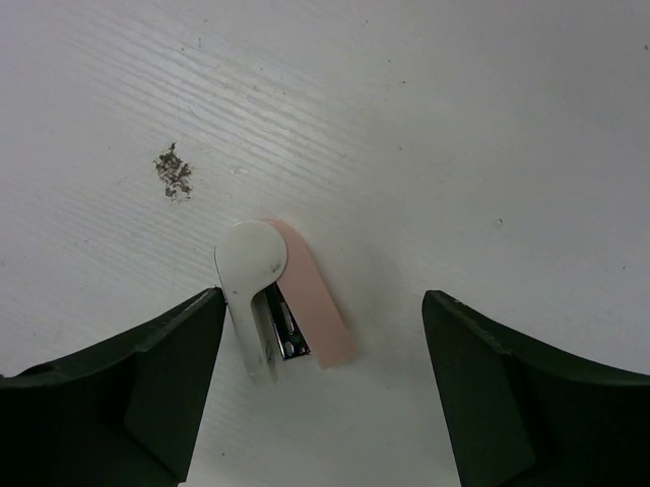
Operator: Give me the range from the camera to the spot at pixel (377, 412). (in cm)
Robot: The spot at pixel (377, 412) sits about 17.3 centimetres away.
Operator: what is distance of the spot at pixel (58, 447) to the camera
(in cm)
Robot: About 6.1 centimetres.
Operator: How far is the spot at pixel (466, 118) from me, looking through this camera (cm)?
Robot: The spot at pixel (466, 118) sits about 16.7 centimetres away.
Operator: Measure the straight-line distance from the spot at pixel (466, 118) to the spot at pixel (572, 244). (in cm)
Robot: I get 7.1 centimetres.
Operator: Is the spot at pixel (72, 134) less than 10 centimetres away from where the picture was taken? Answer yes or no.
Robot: no
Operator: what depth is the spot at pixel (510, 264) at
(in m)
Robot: The spot at pixel (510, 264) sits about 0.171 metres away.
